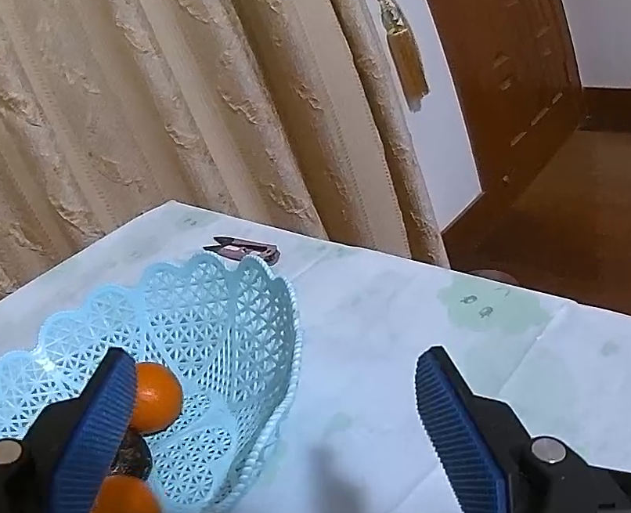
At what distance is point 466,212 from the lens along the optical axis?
1.49 meters

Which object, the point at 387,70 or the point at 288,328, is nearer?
the point at 288,328

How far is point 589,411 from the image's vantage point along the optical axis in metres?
0.16

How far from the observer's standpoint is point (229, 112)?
823mm

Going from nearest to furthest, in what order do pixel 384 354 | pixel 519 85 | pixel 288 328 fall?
pixel 288 328
pixel 384 354
pixel 519 85

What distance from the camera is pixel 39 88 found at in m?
0.66

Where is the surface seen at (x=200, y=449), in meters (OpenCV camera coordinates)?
(-0.054, 0.094, 0.216)

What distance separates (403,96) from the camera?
3.908ft

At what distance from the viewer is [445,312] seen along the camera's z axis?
0.25 m

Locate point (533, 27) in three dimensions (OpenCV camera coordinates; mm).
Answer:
(886, -888, 1618)

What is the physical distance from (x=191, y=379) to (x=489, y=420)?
20.8cm

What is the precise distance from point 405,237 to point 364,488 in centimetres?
90.6

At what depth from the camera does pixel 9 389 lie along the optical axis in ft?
0.81

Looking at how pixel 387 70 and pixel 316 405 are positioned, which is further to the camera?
pixel 387 70

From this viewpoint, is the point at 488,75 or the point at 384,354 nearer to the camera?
the point at 384,354

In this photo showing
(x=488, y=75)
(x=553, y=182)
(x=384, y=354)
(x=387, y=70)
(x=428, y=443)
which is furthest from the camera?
(x=553, y=182)

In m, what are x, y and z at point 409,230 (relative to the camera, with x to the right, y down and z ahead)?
(0.212, -0.057, 1.067)

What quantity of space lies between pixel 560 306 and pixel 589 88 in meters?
2.23

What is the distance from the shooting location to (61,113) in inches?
27.38

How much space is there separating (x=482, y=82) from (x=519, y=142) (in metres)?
0.33

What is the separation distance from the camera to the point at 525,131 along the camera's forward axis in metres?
1.66

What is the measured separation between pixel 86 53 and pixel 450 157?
104.9cm

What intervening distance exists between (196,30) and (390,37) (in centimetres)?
55.8
